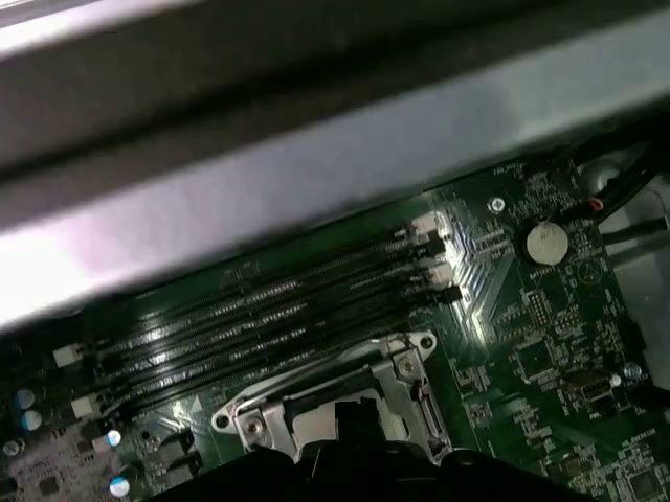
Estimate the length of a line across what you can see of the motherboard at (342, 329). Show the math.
Physical span ≈ 26.6 cm
Endpoints: (30, 330), (636, 329)
Apparent span = √((636 - 30)² + (330 - 329)²) = 606 px
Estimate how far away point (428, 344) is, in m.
0.183
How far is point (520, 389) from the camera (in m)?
0.187
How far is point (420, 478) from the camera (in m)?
0.092
